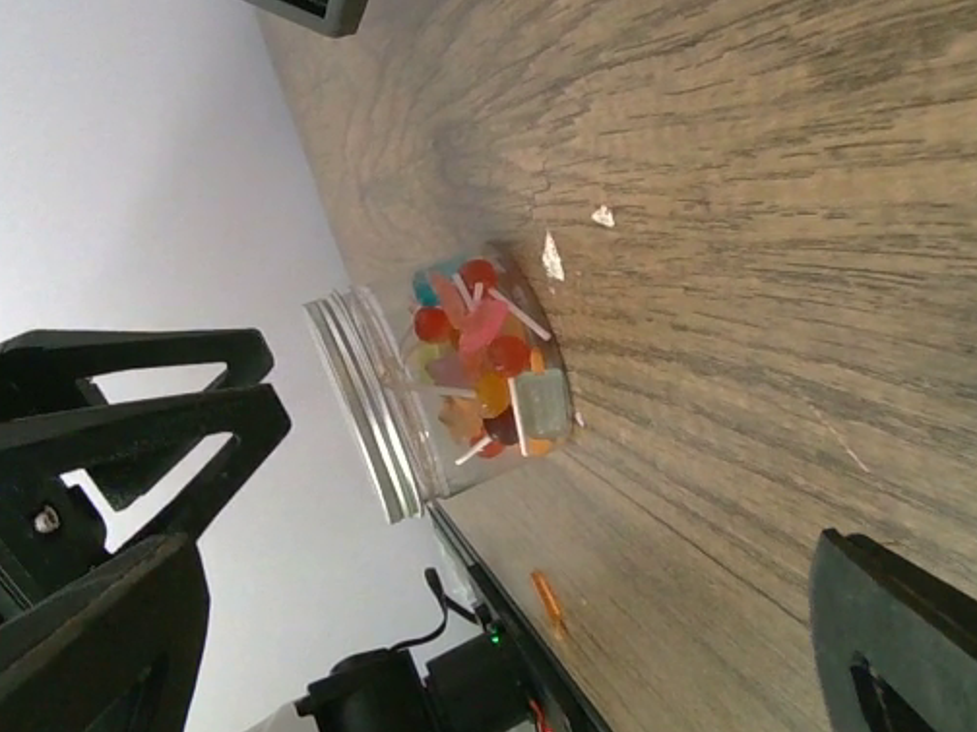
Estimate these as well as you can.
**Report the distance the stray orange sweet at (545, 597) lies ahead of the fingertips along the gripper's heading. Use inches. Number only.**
8.8

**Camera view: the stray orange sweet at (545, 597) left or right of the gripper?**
right

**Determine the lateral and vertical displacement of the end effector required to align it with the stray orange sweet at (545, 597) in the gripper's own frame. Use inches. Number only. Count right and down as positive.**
[0.9, 9.3]

